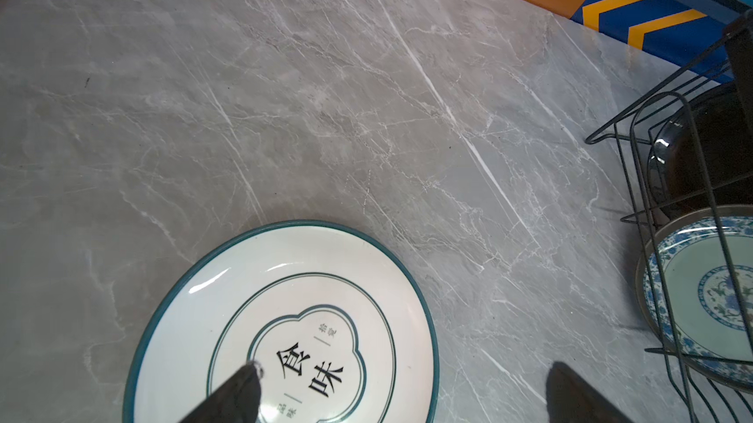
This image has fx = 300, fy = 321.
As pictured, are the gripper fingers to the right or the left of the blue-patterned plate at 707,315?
left
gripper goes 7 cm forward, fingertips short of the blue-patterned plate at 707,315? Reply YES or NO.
YES
